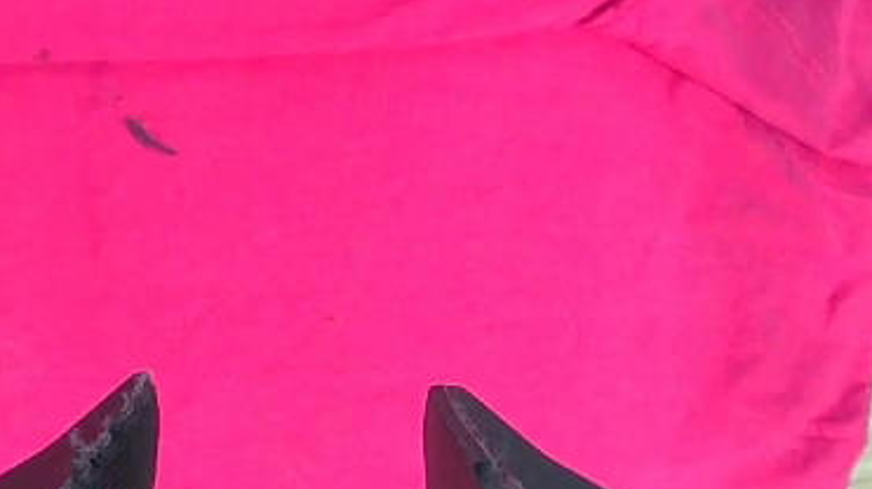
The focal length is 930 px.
the red cloth at (311, 69) along-axis offset from the jaw tips:
17.0 centimeters.
the red cloth at (311, 69) lateral position vs fingertips:
Right by 0.3 centimeters.
